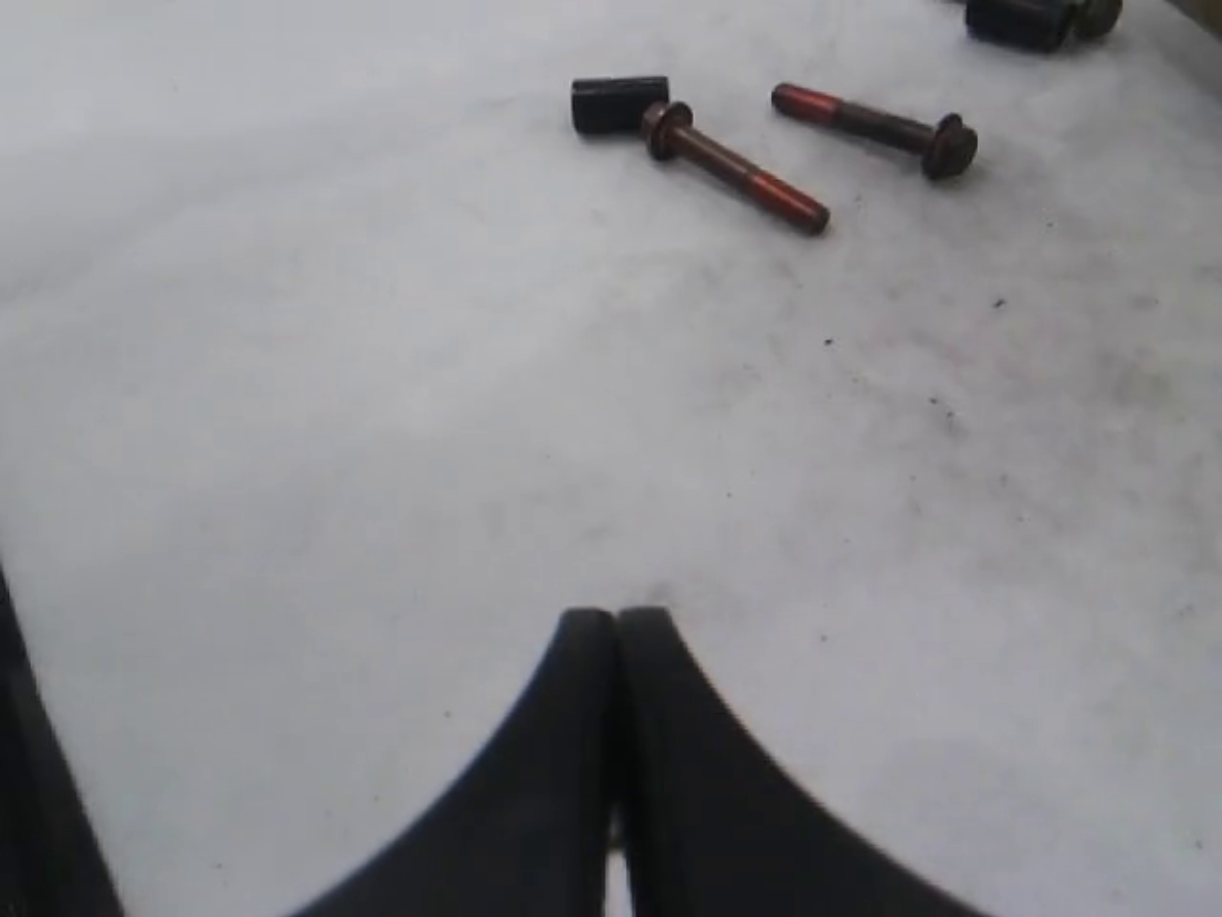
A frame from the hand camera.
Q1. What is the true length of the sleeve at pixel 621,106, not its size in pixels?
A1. Approx. 2.8 cm.

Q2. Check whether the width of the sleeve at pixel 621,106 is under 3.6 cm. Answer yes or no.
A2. Yes.

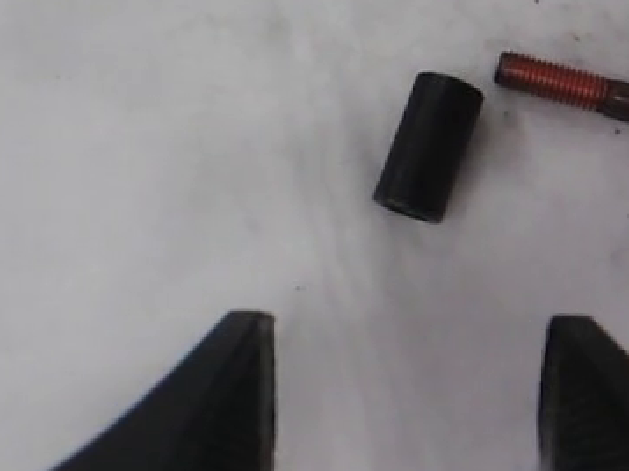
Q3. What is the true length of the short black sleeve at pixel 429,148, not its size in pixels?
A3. Approx. 3.5 cm.

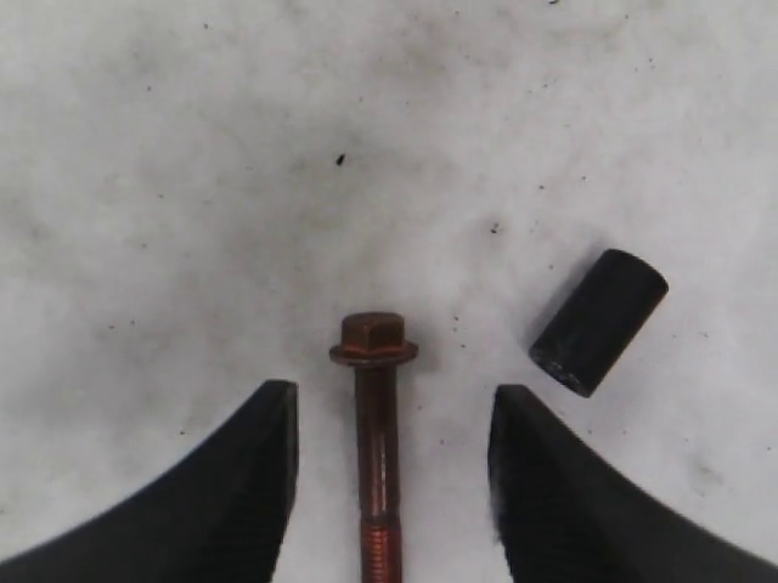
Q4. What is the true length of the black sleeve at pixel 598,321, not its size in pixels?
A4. Approx. 3.6 cm.

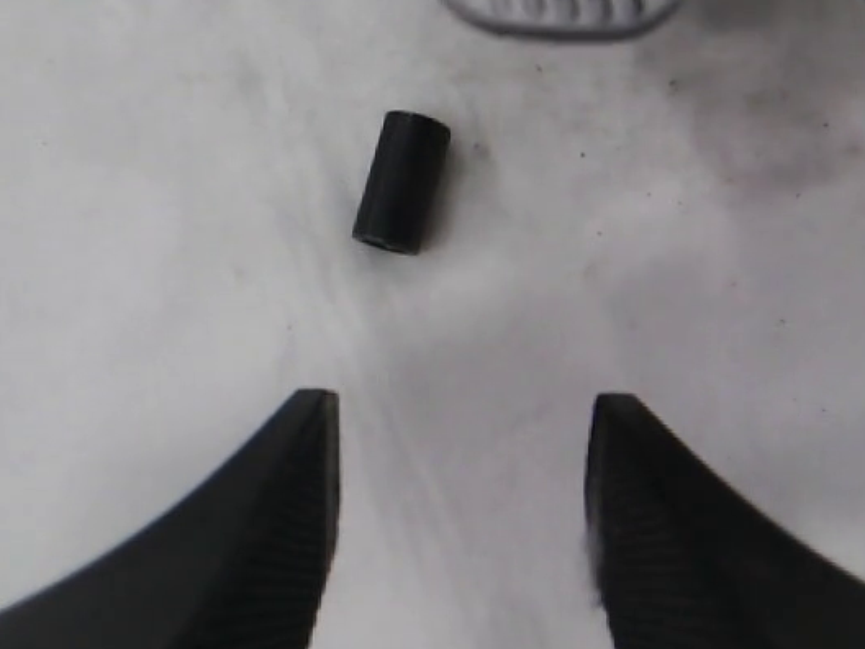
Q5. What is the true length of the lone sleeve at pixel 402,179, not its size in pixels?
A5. Approx. 3.5 cm.

